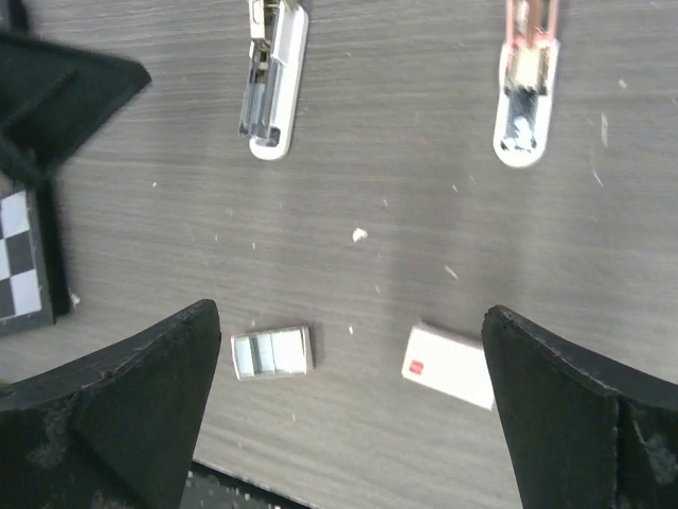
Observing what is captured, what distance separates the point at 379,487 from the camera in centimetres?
29.3

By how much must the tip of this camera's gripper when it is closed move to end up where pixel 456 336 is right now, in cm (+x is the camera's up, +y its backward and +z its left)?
(-2.9, -11.8, -6.6)

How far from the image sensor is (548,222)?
0.252m

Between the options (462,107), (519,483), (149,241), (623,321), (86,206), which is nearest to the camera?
(519,483)

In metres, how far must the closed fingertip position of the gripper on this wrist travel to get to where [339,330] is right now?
0.159

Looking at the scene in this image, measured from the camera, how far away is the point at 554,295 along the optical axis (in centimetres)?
25.0

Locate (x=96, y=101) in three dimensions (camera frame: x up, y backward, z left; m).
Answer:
(0.072, -0.219, 0.113)

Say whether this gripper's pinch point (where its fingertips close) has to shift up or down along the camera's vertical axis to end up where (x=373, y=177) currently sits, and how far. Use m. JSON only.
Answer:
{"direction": "up", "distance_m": 0.070}

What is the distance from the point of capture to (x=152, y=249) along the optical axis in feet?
1.234

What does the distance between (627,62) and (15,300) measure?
1.635 feet

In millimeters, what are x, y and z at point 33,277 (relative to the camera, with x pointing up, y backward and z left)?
(-20, -406, 265)

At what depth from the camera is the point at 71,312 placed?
1.368 feet

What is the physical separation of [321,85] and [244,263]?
0.137 meters

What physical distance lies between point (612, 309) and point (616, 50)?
0.455 ft

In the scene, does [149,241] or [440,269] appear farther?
[149,241]

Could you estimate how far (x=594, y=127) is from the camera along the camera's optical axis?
0.242m

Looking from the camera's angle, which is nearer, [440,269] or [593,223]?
[593,223]

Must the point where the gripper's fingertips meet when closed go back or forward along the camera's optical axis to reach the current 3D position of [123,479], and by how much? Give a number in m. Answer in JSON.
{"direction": "back", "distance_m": 0.059}

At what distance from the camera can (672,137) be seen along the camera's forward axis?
22.7 cm

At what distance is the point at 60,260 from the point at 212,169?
18.3cm

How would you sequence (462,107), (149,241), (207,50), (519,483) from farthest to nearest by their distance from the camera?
(149,241)
(207,50)
(462,107)
(519,483)

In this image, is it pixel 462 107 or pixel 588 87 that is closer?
pixel 588 87

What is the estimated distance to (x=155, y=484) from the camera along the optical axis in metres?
0.104

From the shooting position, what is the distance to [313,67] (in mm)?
316

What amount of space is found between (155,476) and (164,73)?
0.345 metres

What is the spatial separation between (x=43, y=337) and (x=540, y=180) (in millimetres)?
443

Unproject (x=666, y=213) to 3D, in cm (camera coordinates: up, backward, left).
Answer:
(2.1, -22.7, -17.0)
